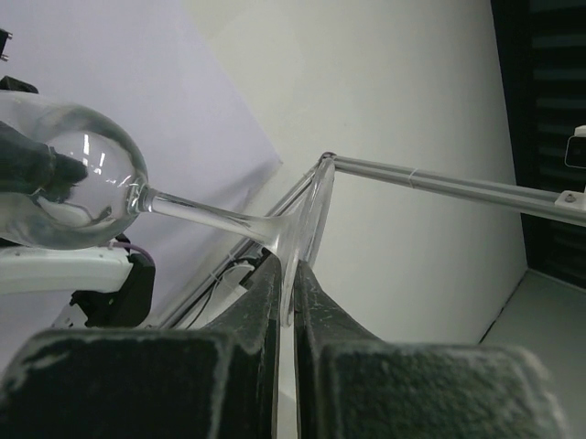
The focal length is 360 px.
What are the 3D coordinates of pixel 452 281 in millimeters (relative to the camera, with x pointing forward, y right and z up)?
(1882, 847, -314)

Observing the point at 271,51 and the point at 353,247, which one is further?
the point at 353,247

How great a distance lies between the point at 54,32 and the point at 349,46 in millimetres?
773

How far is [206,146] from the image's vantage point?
90.2 cm

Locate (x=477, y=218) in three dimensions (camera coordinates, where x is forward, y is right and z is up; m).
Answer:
(1.840, 0.957, 0.019)

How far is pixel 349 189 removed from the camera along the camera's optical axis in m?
1.24

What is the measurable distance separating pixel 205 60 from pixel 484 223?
1.68m

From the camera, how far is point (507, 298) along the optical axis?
242.6cm

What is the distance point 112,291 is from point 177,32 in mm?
600

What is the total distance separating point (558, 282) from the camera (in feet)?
7.70

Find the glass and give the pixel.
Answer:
(82,187)

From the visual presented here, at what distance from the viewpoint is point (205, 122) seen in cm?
88.3

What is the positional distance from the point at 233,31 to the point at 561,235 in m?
2.36

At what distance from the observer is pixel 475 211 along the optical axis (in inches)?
71.17

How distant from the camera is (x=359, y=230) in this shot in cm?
132.9

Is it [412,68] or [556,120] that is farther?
[556,120]

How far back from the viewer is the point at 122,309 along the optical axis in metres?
0.48

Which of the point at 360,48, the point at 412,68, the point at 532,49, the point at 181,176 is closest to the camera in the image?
the point at 181,176
